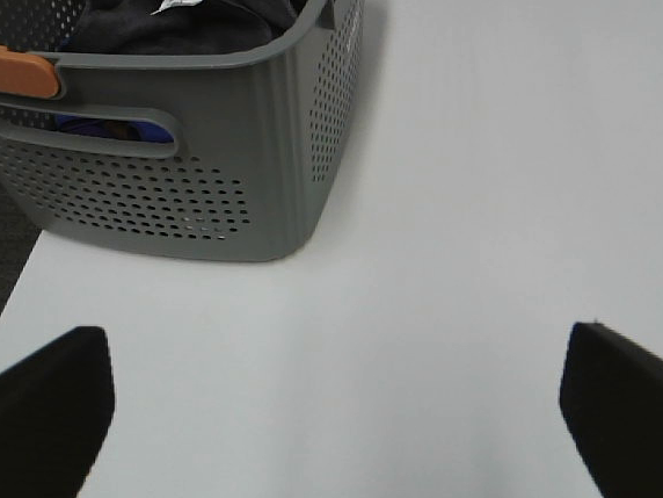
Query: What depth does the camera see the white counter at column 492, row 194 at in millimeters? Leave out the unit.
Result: 467
